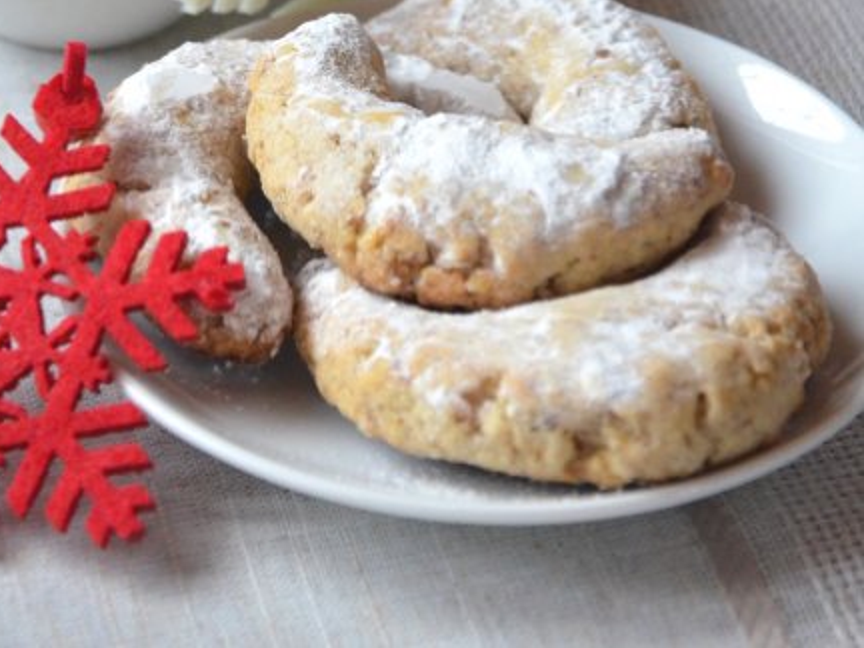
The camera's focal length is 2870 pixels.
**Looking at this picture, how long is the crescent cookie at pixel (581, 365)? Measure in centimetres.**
6.4 centimeters

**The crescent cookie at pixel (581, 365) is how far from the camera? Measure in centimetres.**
35.4 centimeters

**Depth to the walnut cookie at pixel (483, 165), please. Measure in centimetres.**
37.7 centimeters

